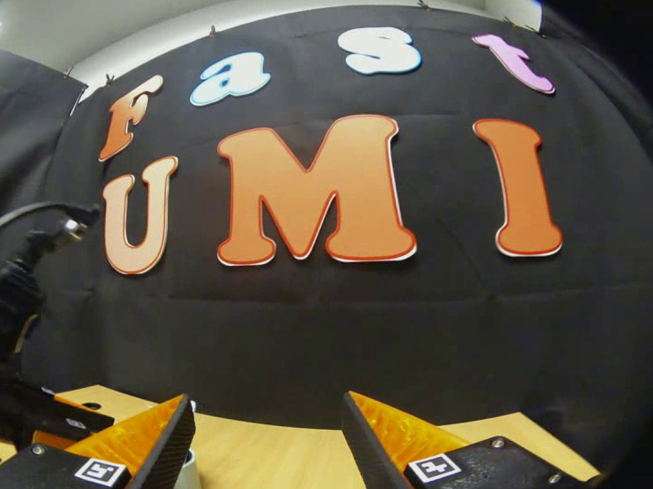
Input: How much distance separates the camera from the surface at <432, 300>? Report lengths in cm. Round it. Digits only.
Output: 45
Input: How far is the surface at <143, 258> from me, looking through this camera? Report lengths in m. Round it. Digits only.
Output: 0.59
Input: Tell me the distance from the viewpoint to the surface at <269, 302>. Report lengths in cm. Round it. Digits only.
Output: 51
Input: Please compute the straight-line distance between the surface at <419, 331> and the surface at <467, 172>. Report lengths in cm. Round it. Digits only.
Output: 31
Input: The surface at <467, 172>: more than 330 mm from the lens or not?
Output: yep
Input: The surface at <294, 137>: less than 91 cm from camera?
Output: yep
